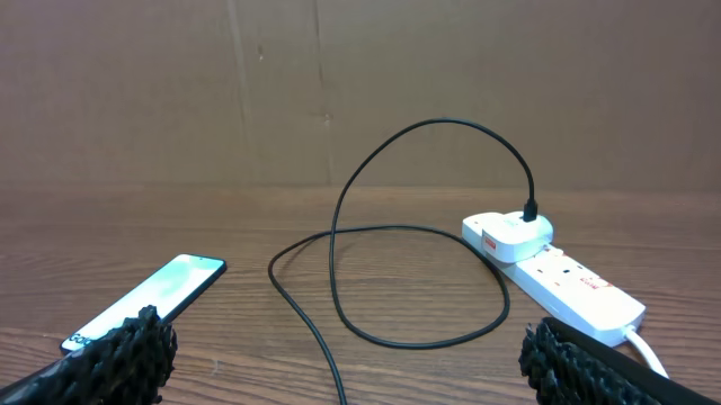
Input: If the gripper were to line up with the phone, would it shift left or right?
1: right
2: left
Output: 2
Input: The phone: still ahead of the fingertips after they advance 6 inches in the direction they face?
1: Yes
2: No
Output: 1
